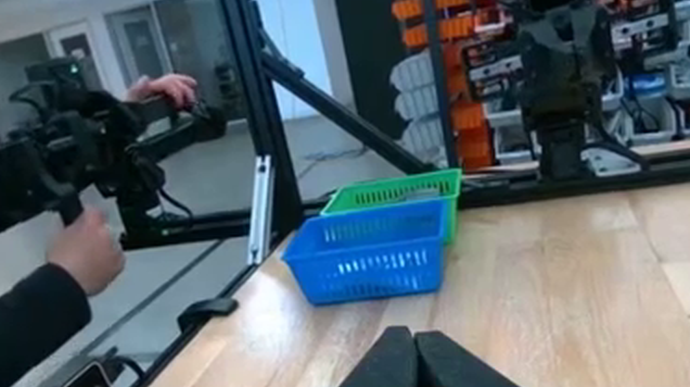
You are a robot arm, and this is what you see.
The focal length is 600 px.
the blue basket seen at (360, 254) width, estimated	13.7 centimetres
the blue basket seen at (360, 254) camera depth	52.8 centimetres
